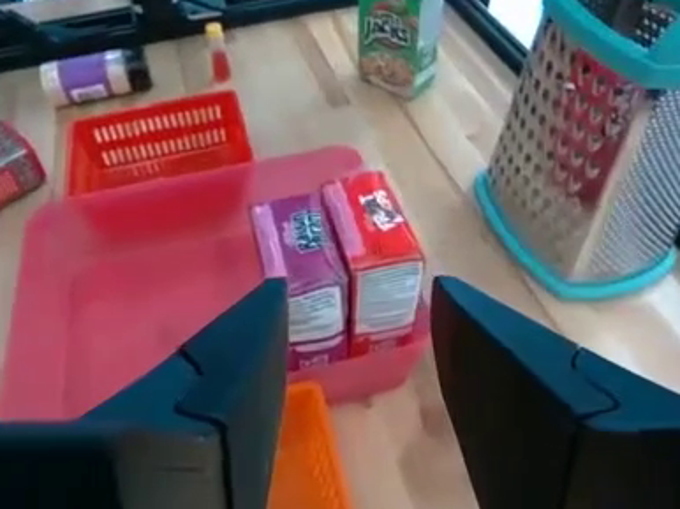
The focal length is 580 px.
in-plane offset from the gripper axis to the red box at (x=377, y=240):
right 21 mm, down 68 mm
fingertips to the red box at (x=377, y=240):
202 mm
